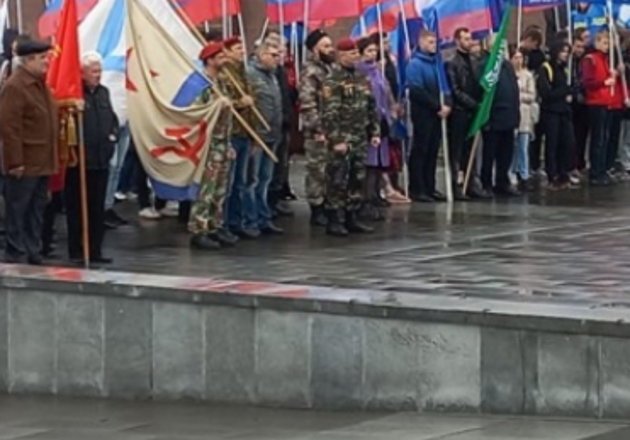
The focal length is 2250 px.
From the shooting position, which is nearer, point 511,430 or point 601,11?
point 511,430

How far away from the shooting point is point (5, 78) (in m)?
17.0

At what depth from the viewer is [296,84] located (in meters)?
21.5

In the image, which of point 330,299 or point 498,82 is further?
point 498,82

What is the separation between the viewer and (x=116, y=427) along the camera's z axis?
13107 millimetres

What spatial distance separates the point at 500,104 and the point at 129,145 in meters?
3.94

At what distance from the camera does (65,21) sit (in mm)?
16766

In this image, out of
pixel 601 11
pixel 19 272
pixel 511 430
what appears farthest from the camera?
pixel 601 11

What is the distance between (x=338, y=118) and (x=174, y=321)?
209 inches

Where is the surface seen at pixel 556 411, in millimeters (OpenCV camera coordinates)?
(1335, 1063, 12435)

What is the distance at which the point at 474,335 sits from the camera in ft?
41.7

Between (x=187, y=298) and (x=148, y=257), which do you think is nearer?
(x=187, y=298)

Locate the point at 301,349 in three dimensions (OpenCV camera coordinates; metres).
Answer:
(-0.08, 0.77, 13.42)

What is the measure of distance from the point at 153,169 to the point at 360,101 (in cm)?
186

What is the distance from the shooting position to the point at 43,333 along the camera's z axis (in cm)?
1452

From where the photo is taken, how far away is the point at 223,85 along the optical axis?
60.3ft

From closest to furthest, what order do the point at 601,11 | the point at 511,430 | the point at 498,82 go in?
the point at 511,430, the point at 498,82, the point at 601,11

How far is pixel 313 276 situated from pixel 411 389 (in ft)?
10.6

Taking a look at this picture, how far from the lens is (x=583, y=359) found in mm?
12289

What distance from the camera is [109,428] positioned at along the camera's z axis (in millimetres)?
13054

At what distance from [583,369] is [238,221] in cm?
696

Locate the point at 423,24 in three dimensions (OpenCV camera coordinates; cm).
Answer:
(116, -208, 2386)

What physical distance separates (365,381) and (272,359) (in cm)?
66
